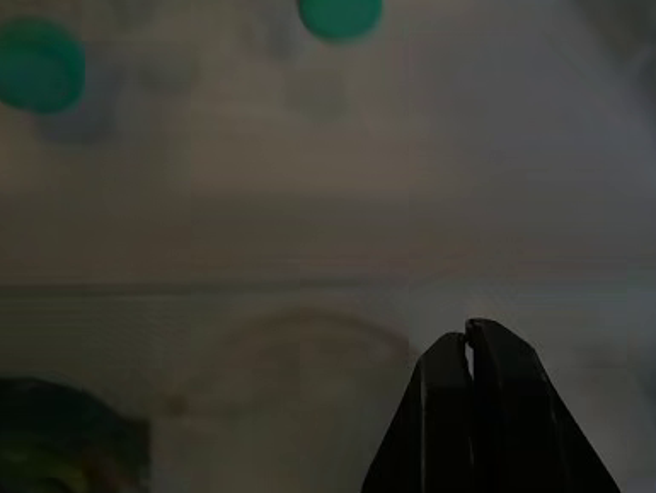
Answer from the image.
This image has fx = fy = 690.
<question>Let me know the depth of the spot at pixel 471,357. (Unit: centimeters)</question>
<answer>Roughly 9.6 centimeters from the viewpoint.</answer>
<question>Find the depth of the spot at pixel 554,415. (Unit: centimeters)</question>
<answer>That's 8.0 centimeters.</answer>
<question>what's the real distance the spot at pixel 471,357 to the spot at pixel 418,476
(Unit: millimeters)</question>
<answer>Roughly 25 millimeters in a straight line.</answer>
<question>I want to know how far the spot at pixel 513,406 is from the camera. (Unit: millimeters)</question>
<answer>About 79 millimeters from the camera.</answer>
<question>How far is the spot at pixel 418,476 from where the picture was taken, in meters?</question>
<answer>Maybe 0.075 meters.</answer>
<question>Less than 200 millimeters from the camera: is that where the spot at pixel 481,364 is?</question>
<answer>Yes</answer>
